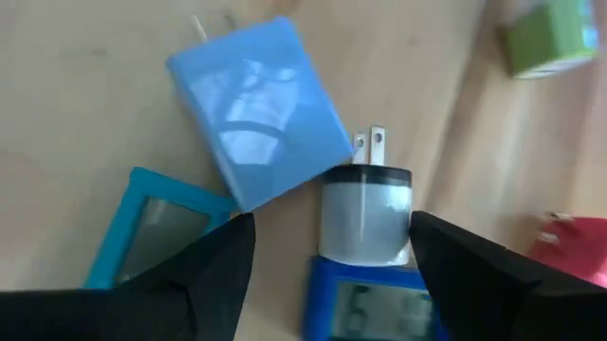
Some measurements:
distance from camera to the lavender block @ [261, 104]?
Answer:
That's 10.3 centimeters.
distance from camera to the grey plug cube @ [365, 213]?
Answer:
That's 10.5 centimeters.
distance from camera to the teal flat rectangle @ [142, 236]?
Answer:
That's 10.5 centimeters.
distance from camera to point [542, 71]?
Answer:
That's 15.4 centimeters.
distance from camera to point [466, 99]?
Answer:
That's 15.8 centimeters.
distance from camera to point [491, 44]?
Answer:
That's 16.8 centimeters.
